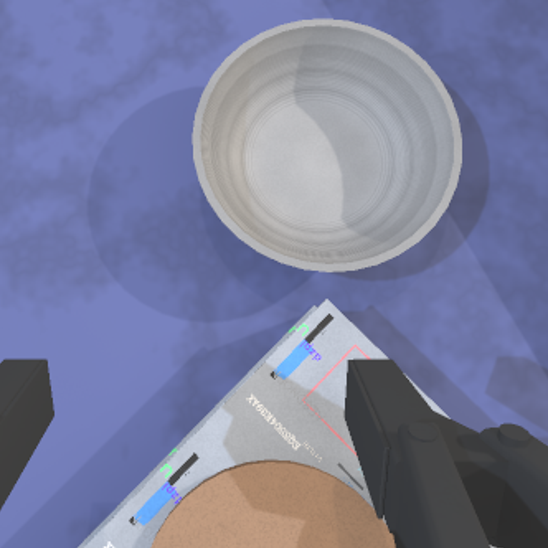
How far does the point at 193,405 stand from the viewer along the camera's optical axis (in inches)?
7.80

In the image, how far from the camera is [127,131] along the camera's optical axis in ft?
0.694

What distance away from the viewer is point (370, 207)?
21.1cm

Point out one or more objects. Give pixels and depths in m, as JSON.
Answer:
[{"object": "bowl", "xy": [327, 146], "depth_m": 0.214}]

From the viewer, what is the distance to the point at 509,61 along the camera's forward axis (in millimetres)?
232

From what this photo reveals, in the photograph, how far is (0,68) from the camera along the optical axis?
210mm

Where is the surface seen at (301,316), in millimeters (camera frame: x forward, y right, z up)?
(207, 10, -17)

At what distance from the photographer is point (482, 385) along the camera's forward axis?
0.689 feet

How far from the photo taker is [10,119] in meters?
0.207

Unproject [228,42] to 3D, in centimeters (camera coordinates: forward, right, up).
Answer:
(22.2, -2.1, 10.6)

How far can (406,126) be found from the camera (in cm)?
21.0
